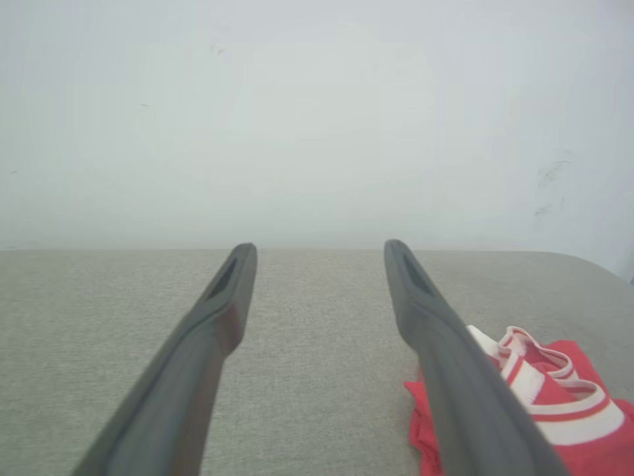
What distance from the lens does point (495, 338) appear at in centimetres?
33.4

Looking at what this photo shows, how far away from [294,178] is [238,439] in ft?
1.48

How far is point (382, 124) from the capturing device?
58.3 centimetres

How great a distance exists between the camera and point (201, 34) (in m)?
0.47

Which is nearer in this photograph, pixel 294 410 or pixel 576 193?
pixel 294 410

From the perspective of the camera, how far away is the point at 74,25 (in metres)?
0.44

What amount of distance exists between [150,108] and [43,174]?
20.5 cm

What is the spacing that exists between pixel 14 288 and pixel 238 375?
0.869 feet

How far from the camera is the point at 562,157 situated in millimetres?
695

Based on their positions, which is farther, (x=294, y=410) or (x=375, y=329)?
(x=375, y=329)

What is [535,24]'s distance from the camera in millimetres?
552

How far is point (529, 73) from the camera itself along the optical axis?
0.59m

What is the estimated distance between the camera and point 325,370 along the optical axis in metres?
0.28

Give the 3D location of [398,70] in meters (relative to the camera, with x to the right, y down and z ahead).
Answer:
(0.142, -0.294, 0.546)

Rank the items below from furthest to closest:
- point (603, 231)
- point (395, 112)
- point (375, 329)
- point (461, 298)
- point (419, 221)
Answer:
point (603, 231)
point (419, 221)
point (395, 112)
point (461, 298)
point (375, 329)

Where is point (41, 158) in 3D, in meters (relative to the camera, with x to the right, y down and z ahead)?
(-0.433, -0.125, 0.509)

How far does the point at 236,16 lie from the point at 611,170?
918 millimetres

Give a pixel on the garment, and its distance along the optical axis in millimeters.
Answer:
(575,410), 160 millimeters
